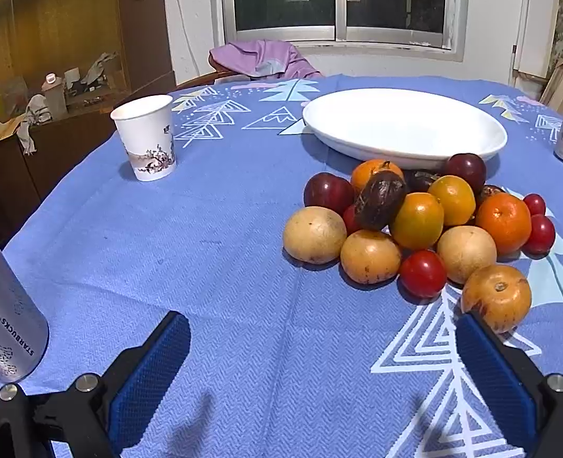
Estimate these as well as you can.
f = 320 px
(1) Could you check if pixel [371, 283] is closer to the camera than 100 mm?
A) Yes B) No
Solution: B) No
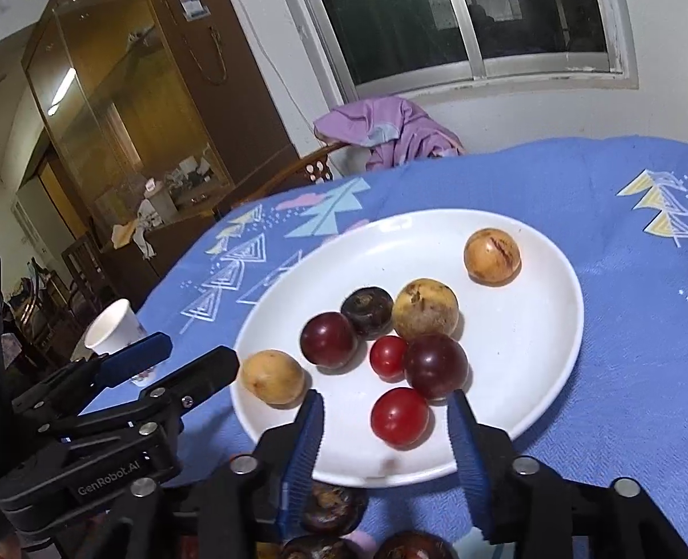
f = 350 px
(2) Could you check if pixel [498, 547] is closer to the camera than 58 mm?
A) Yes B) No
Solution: B) No
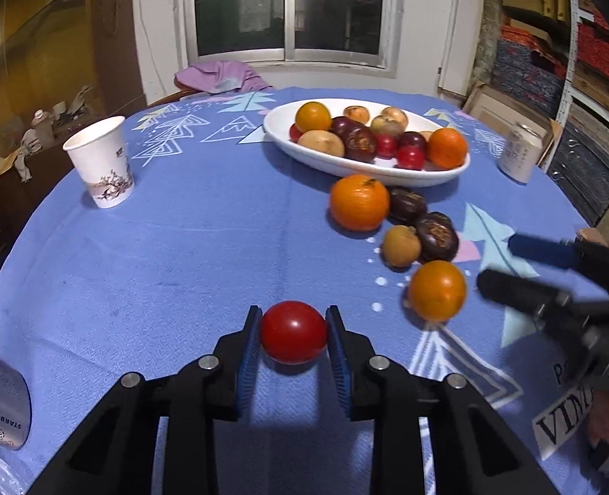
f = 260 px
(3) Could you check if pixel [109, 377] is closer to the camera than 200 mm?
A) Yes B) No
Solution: A) Yes
